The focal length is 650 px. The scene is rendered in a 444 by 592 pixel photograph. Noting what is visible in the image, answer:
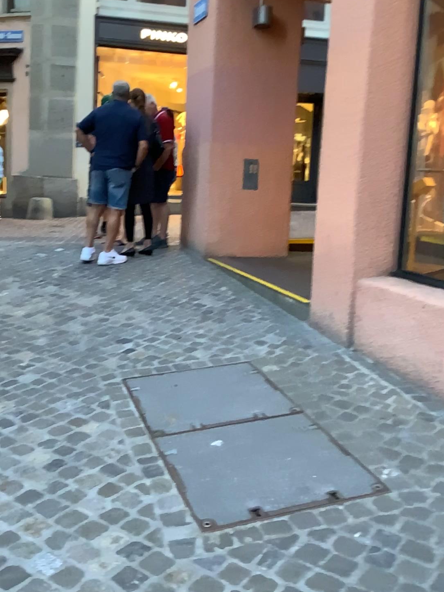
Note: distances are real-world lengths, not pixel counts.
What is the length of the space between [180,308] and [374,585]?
2.88 metres

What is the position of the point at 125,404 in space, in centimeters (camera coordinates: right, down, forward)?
(-45, 50, 310)

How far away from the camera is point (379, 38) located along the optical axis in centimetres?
362

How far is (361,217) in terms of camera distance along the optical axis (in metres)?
3.83

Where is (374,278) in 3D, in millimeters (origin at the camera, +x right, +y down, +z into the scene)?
(884, -102, 3766)

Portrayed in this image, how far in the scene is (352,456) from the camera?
2585 mm

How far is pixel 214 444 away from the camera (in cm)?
271

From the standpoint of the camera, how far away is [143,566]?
1.96 m

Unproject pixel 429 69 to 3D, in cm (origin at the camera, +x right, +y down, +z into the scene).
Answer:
(119, -130, 364)

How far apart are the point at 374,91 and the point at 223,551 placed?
106 inches

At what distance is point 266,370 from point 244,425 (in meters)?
0.64

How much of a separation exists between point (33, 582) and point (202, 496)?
2.09ft

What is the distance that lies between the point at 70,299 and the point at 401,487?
3.10 meters

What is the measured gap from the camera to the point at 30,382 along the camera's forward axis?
3364mm

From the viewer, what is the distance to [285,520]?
2.18 meters

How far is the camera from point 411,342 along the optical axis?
133 inches

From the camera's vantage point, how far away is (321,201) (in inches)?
159
